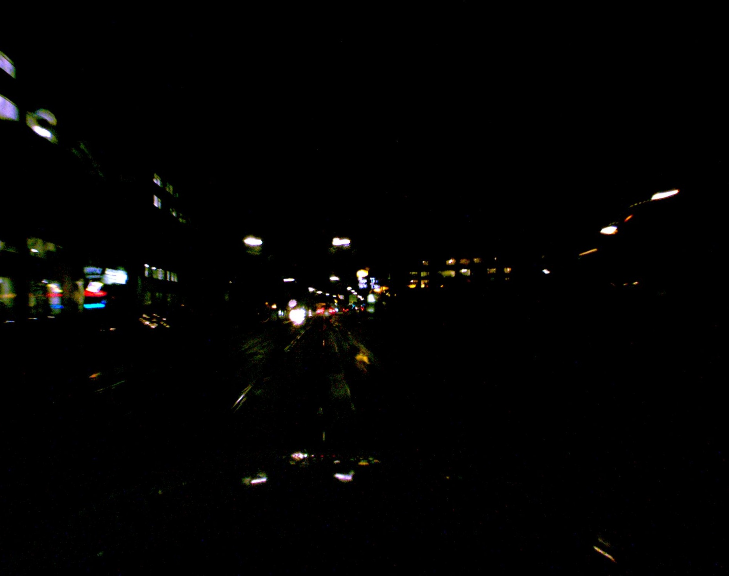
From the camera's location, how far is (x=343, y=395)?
6887 mm

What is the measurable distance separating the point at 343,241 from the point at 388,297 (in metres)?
9.52

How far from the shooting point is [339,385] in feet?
24.7

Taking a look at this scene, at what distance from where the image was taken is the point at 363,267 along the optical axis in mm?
61393

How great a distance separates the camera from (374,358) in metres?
11.8

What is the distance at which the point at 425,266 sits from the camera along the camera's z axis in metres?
32.0

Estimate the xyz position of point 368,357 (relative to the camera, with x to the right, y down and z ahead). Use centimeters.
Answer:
(11, 224, 1228)

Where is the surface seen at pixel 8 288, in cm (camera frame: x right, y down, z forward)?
(-2476, -4, 2357)

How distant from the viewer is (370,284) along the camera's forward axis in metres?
68.2

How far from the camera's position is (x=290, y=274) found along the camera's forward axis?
35.1 m

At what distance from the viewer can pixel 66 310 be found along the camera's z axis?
94.0ft

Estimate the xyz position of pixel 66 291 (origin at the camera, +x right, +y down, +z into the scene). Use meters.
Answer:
(-24.69, 0.24, 28.65)

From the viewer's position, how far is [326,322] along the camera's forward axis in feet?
173

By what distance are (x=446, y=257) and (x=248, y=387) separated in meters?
25.3
